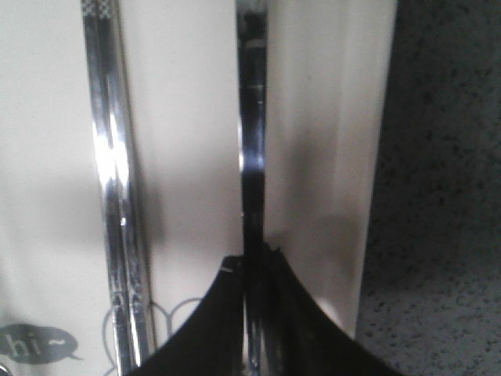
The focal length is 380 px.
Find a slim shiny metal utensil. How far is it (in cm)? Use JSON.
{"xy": [129, 294], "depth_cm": 13.1}
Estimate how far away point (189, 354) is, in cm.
6.7
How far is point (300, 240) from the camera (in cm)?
12.7
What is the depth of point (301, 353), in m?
0.068
